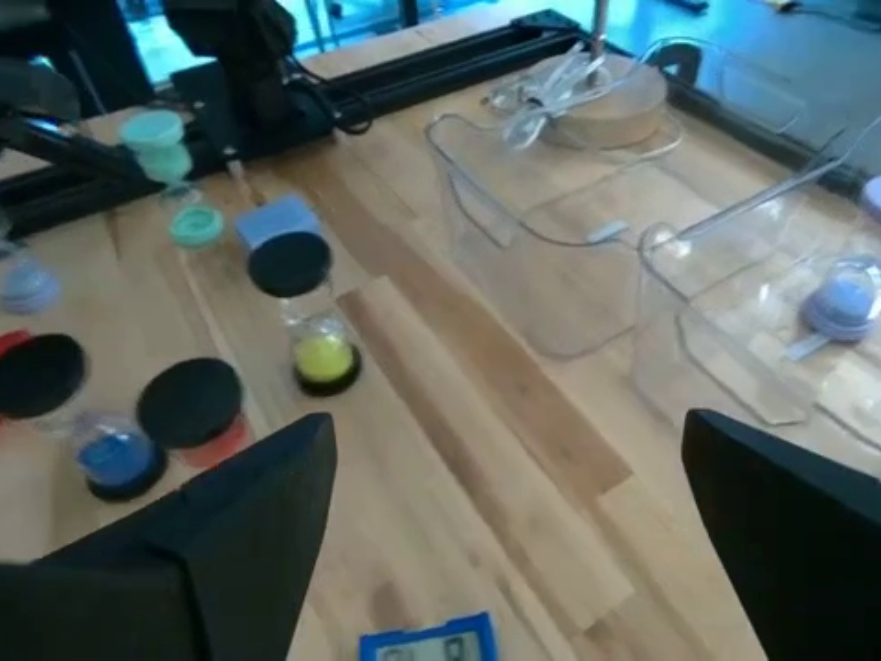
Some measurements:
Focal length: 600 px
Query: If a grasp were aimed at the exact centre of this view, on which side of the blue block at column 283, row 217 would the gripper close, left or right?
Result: Right.
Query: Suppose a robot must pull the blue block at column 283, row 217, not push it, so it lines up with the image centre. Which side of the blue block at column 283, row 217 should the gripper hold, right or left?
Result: Right.
